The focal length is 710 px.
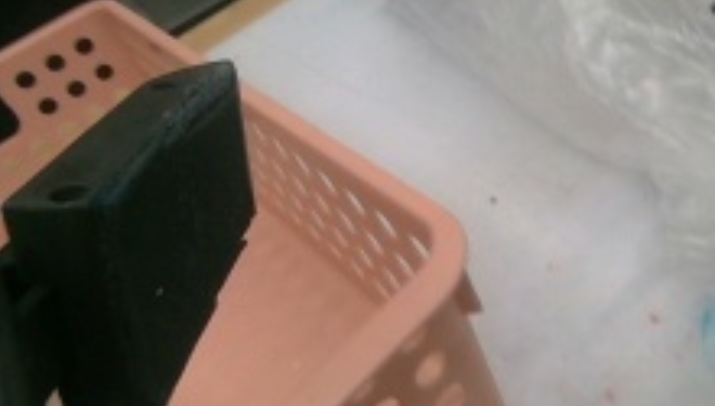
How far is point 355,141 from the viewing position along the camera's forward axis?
13.36 inches

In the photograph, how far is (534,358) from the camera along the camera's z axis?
0.716 feet

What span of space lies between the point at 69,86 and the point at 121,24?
0.048m

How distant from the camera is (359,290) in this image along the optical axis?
0.869 feet

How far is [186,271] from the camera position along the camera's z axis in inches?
3.59

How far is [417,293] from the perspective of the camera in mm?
144

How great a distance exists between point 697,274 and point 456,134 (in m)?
0.130

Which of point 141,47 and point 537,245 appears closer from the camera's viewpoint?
point 537,245

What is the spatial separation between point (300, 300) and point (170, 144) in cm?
19.4

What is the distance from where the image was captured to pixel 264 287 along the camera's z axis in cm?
28.7

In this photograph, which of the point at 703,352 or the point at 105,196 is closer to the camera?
the point at 105,196

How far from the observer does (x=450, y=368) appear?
0.563 ft

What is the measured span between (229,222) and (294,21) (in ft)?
1.253

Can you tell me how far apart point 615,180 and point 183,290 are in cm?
20.3

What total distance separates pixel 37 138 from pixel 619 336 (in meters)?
0.290

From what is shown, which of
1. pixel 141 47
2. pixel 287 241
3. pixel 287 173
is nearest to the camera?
pixel 287 173

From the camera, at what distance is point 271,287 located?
0.286 m

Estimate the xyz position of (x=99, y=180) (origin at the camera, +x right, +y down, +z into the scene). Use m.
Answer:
(-0.026, -0.003, 0.078)

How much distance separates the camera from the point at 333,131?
1.160 ft

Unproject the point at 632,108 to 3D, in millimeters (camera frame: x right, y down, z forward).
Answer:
(110, -37, 267)

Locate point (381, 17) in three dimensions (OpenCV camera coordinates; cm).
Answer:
(1.5, -11.1, 42.1)

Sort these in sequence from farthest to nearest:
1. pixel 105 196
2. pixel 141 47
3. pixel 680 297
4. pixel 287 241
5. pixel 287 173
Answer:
pixel 141 47
pixel 287 241
pixel 287 173
pixel 680 297
pixel 105 196
